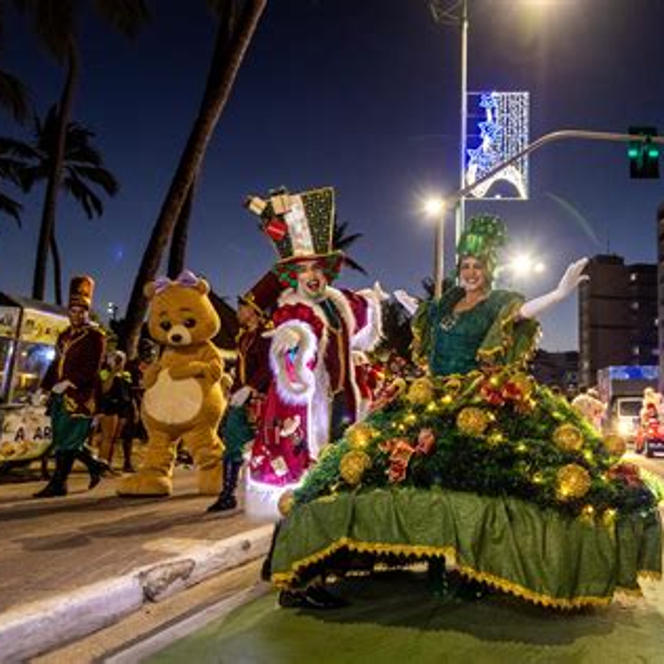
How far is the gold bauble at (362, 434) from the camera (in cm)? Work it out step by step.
Opposite edges: (345, 436), (376, 436)
True size: about 16.8 cm
Apparent size = 376 - 345 = 31 px
Focal length: about 760 px
Distance from the camera = focal length * true size / apparent size = 760 * 16.8 / 31 = 411.9 cm
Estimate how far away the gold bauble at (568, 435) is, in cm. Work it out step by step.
Opposite edges: (553, 438), (584, 438)
True size: about 15.9 cm
Apparent size = 584 - 553 = 31 px
Distance from the camera = focal length * true size / apparent size = 760 * 15.9 / 31 = 389.8 cm
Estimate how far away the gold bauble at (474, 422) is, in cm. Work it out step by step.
Opposite edges: (456, 418), (492, 418)
True size: about 18.3 cm
Apparent size = 492 - 456 = 36 px
Distance from the camera = focal length * true size / apparent size = 760 * 18.3 / 36 = 386.3 cm
